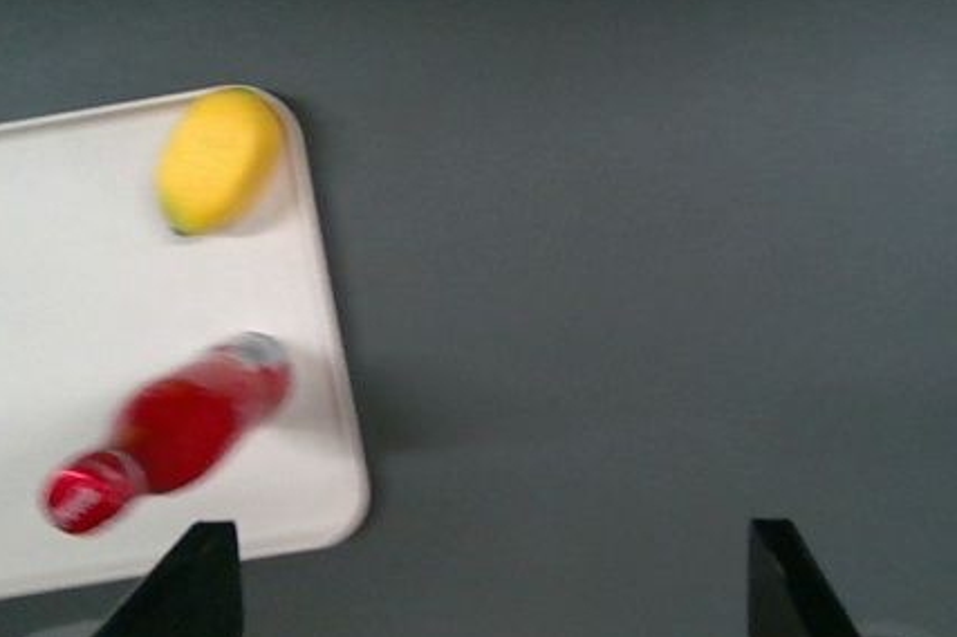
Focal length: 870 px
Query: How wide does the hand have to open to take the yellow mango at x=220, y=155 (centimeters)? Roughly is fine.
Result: 5
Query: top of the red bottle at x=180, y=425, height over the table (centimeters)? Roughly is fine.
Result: 18
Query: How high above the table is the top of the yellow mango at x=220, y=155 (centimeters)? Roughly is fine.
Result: 5
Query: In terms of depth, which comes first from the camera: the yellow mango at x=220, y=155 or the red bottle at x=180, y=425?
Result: red bottle
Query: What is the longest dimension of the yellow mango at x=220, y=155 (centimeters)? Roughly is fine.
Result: 8
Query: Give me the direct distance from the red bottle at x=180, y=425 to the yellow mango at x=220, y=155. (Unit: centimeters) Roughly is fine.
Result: 14
